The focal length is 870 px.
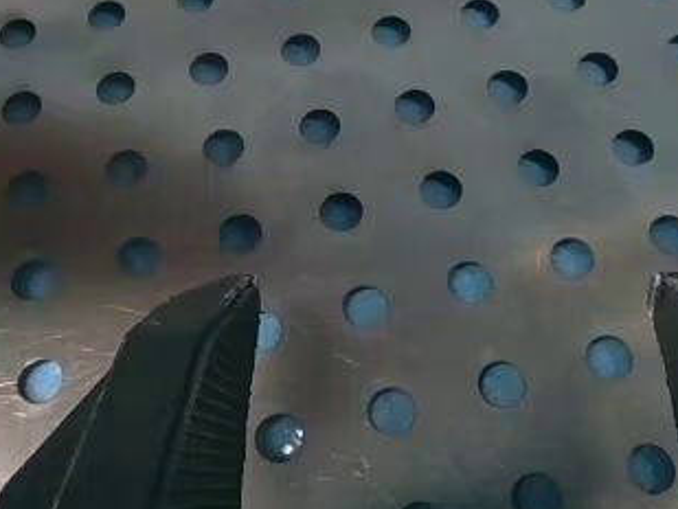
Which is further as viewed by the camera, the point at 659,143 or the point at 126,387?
the point at 659,143

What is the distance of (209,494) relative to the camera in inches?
3.05

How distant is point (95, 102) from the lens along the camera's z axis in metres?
0.165

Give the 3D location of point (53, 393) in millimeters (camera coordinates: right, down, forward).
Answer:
(-46, 22, 142)

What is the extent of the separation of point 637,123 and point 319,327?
71 mm

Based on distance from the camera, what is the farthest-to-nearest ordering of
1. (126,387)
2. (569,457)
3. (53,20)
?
1. (53,20)
2. (569,457)
3. (126,387)

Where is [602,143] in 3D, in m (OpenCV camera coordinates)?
(0.048, -0.020, 0.158)

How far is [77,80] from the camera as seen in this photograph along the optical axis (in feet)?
0.549

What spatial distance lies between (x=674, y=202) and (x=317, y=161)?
64mm

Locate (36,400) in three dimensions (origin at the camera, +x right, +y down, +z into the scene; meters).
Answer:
(-0.049, 0.023, 0.142)

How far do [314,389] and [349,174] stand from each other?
40 mm

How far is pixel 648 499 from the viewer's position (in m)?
0.133

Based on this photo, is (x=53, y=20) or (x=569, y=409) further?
(x=53, y=20)

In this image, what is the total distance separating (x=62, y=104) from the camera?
165 millimetres

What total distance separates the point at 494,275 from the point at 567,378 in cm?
2.1

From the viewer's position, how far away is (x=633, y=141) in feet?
0.530

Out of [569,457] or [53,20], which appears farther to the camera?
[53,20]

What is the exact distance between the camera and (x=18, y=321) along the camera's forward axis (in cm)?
14.6

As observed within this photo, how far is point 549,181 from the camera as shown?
15.8cm

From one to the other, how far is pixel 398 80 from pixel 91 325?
7.2 cm

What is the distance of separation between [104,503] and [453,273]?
94 mm

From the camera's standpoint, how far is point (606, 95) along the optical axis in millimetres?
162

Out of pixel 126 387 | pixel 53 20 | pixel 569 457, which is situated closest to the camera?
pixel 126 387
